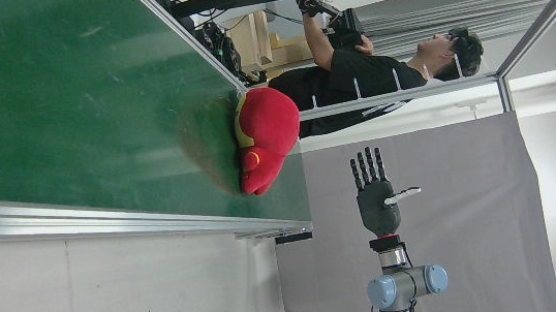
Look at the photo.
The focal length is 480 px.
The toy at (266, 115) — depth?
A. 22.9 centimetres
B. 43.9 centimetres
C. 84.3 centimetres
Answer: C.
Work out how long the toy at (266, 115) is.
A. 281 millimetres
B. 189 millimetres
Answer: B.
